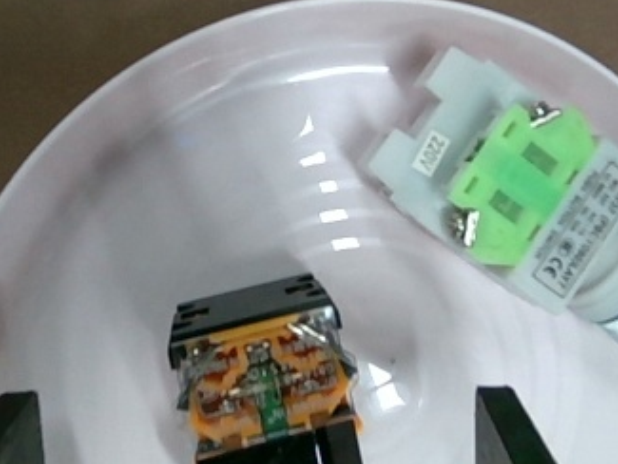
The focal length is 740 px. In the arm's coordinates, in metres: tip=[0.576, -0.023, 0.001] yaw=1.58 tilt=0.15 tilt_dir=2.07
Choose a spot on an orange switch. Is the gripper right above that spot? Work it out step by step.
Orange switch: at (267, 406)
Spot straight below the gripper: (258, 402)
Gap right in the image: about 0.000 m
Gap up in the image: about 0.008 m
Image right, in the arm's axes = (cos(yaw), sin(yaw)) = (cos(1.58), sin(1.58)) = (-0.009, 1.000)
Image up, in the arm's axes = (-sin(yaw), cos(yaw)) = (-1.000, -0.009)
Move = gap right * image right + gap up * image up = 0.000 * (-0.009, 1.000) + 0.008 * (-1.000, -0.009) = (-0.008, 0.000) m
Goal = tip + move = (0.576, -0.023) + (-0.008, 0.000) = (0.568, -0.023) m
Distance to move = sqrt((-0.008)^2 + 0.000^2) = 0.008 m
Lined up (within 0.02 m)? 0.008 < 0.02, so yes
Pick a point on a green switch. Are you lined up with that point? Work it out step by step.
Green switch: at (550, 217)
Spot straight below the gripper: (258, 402)
Gap right in the image: about 0.057 m
Gap up in the image: about 0.042 m
Image right, in the arm's axes = (cos(yaw), sin(yaw)) = (cos(1.58), sin(1.58)) = (-0.009, 1.000)
Image up, in the arm's axes = (-sin(yaw), cos(yaw)) = (-1.000, -0.009)
Move = gap right * image right + gap up * image up = 0.057 * (-0.009, 1.000) + 0.042 * (-1.000, -0.009) = (-0.043, 0.057) m
Goal = tip + move = (0.576, -0.023) + (-0.043, 0.057) = (0.533, 0.034) m
Distance to move = sqrt((-0.043)^2 + 0.057^2) = 0.071 m
Lined up (within 0.02 m)? 0.071 >= 0.02, so no
